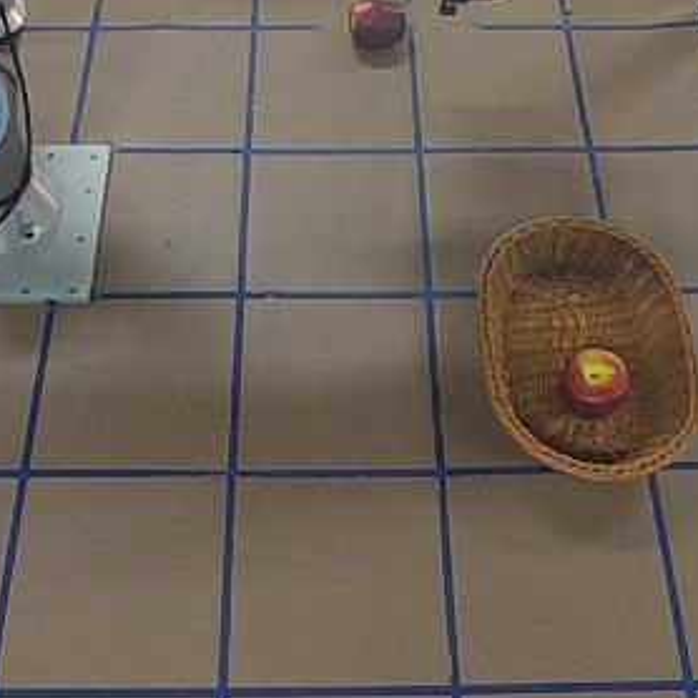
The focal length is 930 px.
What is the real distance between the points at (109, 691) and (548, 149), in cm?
89.4
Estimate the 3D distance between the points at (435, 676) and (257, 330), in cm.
45.7
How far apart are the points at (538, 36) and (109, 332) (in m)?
0.782
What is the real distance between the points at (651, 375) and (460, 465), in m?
0.251
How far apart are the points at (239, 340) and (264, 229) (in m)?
0.171
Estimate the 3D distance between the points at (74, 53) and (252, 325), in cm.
55.3
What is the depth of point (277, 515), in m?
1.036
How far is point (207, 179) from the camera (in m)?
1.273
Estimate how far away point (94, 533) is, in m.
1.030
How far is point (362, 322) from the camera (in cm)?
116.0
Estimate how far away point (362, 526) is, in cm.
103.1
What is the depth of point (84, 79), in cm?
136.5
